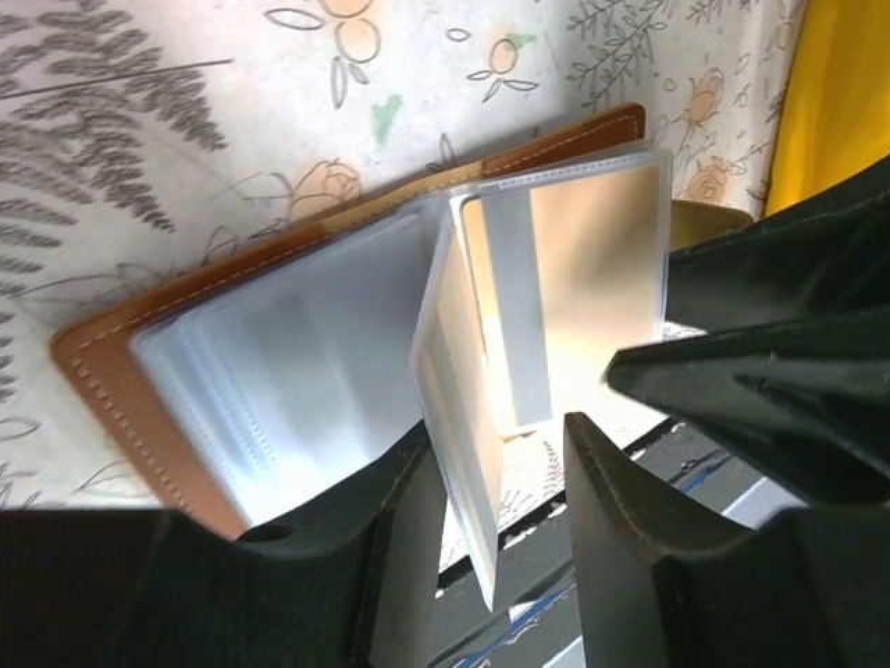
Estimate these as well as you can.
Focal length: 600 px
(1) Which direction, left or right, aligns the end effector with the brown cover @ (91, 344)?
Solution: Relative to my fingers, the brown cover @ (91, 344) is on my left.
